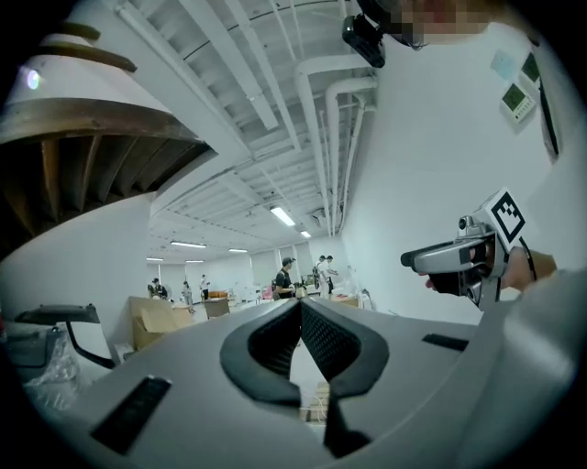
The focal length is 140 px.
What distance is there between the spot at <266, 139> and the spot at <279, 125>? Answer in centimetres. Tell me briefly.
roughly 23.7 centimeters

the depth at the spot at <235, 130>? Answer in centimetres. Tell me briefly.
Maybe 94.6 centimeters.

Depth check: which is nearer the camera, the spot at <311, 181> or the spot at <250, 154>? Tell me briefly.
The spot at <250, 154> is nearer the lens.

Distance between the spot at <313, 197> and the spot at <276, 131> please
Answer in centimetres. Tell me briefly.
~185.3 centimeters

The spot at <276, 131> vs the spot at <313, 197>: is the first one nearer the camera?
Yes.

How far off is the spot at <279, 125> from whoever took this picture? Answer in centimetres. Tell me briefly.
Approximately 104.4 centimeters.

Give me the range from the camera to the spot at <266, 139>. Answer in centimetres. Tell me briefly.
About 122.9 centimeters.

